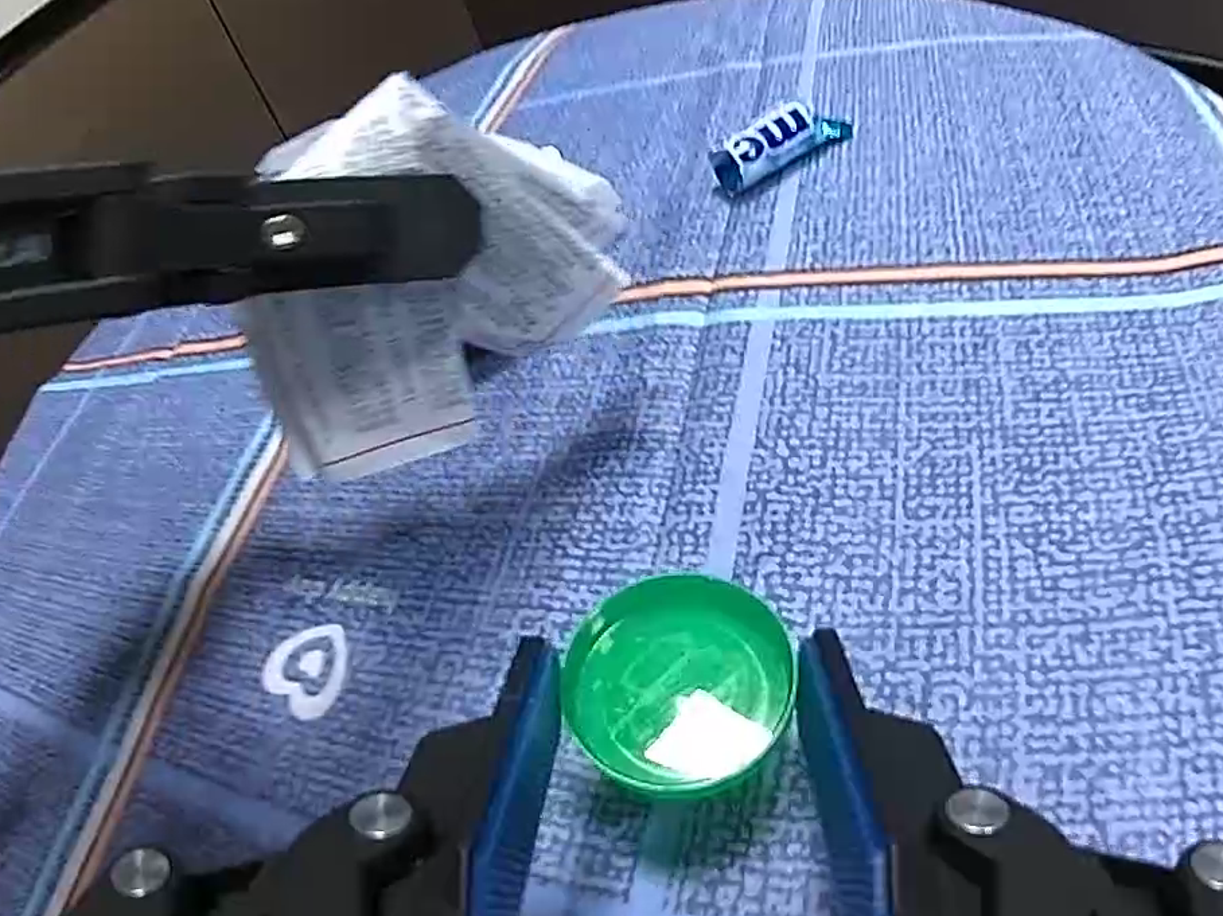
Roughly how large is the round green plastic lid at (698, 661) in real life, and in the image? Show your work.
True size ≈ 3.6 cm
Edge pixels: (601, 770), (756, 598)
Apparent size = √((756 - 601)² + (770 - 598)²) = 232 px
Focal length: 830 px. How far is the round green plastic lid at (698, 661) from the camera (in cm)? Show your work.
Distance from the camera = focal length · true size / apparent size = 830 · 3.6 / 232 = 12.9 cm
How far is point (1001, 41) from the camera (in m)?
0.295
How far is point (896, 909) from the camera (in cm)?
6.9
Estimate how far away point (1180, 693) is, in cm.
12.3
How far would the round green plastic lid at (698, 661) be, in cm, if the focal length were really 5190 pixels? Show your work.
Distance from the camera = focal length · true size / apparent size = 5190 · 3.6 / 232 = 80.5 cm
